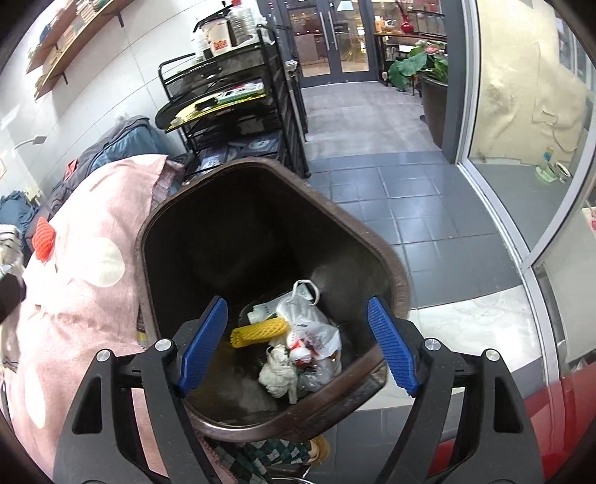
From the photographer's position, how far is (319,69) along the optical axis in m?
3.194

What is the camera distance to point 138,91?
2.868 ft

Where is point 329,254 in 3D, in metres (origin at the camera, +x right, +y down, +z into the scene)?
(0.035, 0.015, 0.268)

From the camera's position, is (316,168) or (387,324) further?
(316,168)

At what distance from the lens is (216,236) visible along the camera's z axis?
1.128ft

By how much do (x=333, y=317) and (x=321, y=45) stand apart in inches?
166.95

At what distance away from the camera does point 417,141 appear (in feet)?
5.390

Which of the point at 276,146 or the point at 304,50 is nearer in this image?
the point at 276,146

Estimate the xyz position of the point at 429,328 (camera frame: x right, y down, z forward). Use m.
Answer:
(0.456, 0.307, 0.667)

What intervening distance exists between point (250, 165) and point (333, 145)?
1702 millimetres

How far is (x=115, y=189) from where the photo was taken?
0.267 meters

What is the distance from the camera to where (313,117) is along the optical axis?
2332 mm

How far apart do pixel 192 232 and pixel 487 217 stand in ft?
4.155

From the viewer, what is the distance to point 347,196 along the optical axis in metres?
1.191

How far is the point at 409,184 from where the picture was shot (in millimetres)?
1160

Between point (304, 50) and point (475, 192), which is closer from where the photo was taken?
point (475, 192)

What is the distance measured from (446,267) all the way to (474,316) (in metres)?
0.240

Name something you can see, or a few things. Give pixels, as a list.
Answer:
- orange net [44, 238]
